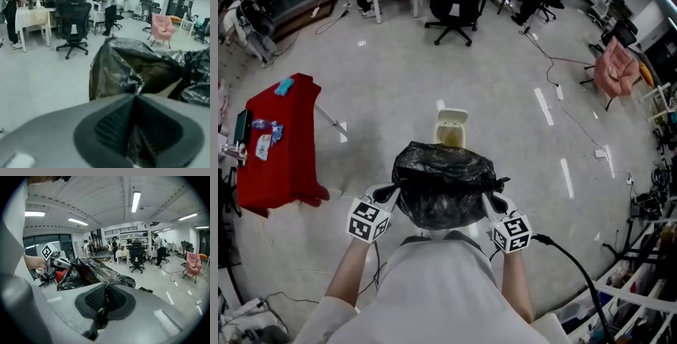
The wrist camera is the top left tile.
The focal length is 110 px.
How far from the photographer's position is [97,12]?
2342 millimetres

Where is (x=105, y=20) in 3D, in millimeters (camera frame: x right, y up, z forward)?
(-68, 1709, 2616)

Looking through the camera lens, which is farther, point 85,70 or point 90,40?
point 90,40

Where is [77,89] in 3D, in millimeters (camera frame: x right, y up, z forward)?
(-362, -77, 1498)

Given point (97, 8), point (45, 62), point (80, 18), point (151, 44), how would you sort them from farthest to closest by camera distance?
point (151, 44)
point (97, 8)
point (45, 62)
point (80, 18)

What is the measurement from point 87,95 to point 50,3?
2.714 m

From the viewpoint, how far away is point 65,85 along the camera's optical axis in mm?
1525

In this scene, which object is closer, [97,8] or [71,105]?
[71,105]

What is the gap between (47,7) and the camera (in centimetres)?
238.1

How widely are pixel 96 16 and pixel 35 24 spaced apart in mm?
1468

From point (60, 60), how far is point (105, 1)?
72.21 inches

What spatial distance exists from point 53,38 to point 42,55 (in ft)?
2.702

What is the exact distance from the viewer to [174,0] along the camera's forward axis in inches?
144.14

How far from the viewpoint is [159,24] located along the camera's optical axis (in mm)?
2524

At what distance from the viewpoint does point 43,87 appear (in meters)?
1.455

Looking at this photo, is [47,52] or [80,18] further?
[47,52]

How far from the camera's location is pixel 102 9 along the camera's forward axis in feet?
7.960

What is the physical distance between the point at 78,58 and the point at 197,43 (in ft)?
14.888

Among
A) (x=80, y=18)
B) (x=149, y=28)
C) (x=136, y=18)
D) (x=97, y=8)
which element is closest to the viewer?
(x=80, y=18)

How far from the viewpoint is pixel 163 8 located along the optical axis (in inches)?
165.91

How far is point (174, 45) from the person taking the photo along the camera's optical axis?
2.796m

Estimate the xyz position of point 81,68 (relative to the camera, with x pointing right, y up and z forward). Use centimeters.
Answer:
(-38.4, 23.5, 179.5)

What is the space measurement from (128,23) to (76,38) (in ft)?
11.418
